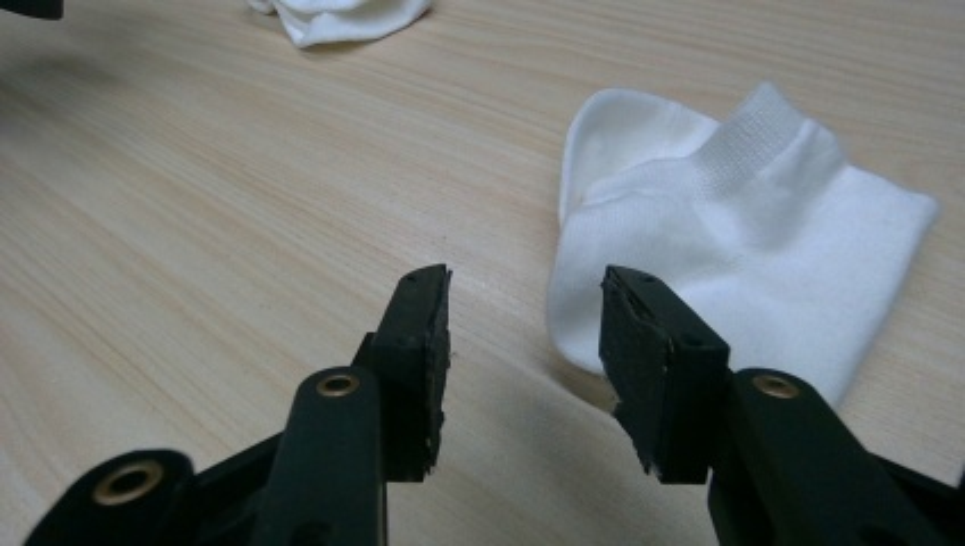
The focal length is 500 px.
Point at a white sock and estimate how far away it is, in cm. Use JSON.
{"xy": [731, 208], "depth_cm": 13.3}
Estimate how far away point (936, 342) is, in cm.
12.6
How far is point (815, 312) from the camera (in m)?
0.12
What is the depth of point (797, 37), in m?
0.20
